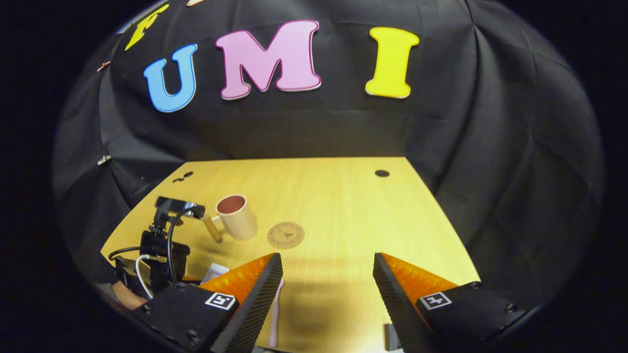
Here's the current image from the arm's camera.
For this image, determine the depth of the cup @ (236, 217). -> About 0.365 m.
Does point (333, 118) or point (338, 50) sit farther from the camera? -> Point (333, 118).
Find how much deeper point (351, 215) is than point (327, 303) in this image. -> About 0.213 m.
the depth at point (411, 148)? -> About 0.714 m.
Of point (352, 60) and point (371, 237), which sits deeper in the scene? -> Point (352, 60).
Point (411, 148) from the cup @ (236, 217), distance? -> About 0.719 m.
Report the point-to-point distance between point (338, 50) and point (333, 118). -> About 0.291 m.
